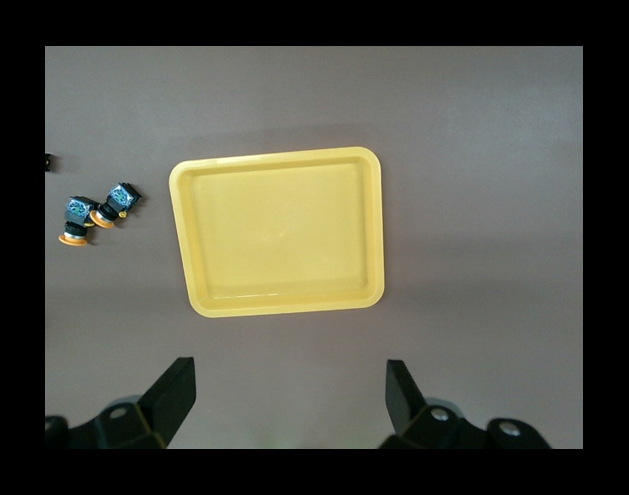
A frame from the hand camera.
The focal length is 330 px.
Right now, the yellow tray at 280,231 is 403 millimeters from the gripper tips.
